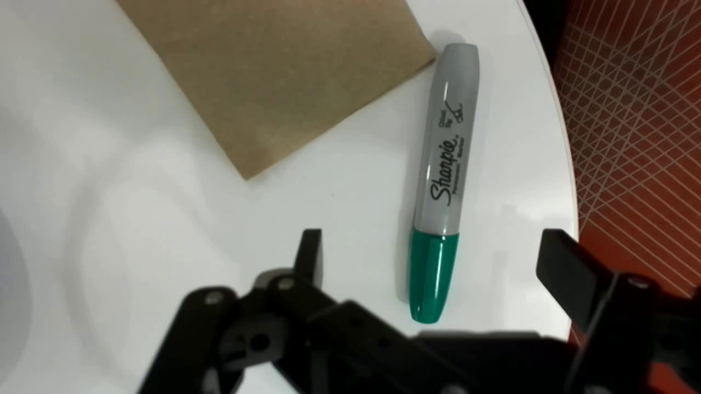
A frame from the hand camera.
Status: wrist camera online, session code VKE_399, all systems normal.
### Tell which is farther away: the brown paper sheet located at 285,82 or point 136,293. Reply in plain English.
Point 136,293 lies farther out.

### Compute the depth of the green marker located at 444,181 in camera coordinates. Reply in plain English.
About 192 mm from the camera.

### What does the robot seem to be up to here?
Possibly reaching for a marker

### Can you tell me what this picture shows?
A black gripper is over a white tabletop where a grey Sharpie marker with a green cap lies beside a piece of brown paper, with a red patterned surface off to the right.

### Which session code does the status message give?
The session code is VKE_399.

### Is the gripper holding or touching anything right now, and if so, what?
Nothing that can be seen

